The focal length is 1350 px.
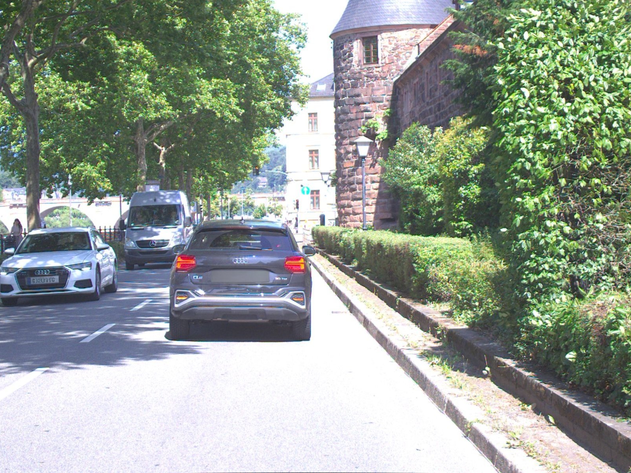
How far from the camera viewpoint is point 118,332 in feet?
58.6

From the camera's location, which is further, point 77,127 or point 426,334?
point 77,127

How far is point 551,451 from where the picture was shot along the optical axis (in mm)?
8092

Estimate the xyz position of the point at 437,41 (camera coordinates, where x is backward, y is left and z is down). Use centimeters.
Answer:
(-6324, -574, -908)

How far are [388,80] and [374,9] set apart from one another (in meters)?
4.06

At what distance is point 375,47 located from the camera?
244 feet

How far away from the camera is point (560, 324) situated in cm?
962

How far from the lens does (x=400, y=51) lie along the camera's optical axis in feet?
241

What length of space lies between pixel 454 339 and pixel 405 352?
1.92 ft

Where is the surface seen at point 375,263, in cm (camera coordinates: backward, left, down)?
(-2986, -132, 59)

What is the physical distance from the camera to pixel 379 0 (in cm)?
7441

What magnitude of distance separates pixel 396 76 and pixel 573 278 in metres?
63.8

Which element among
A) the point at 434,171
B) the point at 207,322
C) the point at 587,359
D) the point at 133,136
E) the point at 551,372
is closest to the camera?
the point at 587,359

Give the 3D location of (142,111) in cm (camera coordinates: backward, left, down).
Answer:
(-6947, 890, -638)

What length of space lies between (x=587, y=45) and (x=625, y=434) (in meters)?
4.27

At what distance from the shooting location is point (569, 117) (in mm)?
10518

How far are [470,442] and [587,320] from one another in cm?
112

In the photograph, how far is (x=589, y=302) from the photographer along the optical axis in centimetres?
891

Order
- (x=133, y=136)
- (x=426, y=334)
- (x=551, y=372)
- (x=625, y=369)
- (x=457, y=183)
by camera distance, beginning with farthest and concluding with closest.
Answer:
(x=133, y=136) > (x=457, y=183) > (x=426, y=334) > (x=551, y=372) > (x=625, y=369)

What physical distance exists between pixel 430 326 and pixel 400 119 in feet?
188

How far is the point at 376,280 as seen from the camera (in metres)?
27.1

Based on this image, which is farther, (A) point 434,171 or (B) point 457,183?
(A) point 434,171

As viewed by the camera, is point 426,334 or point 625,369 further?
point 426,334
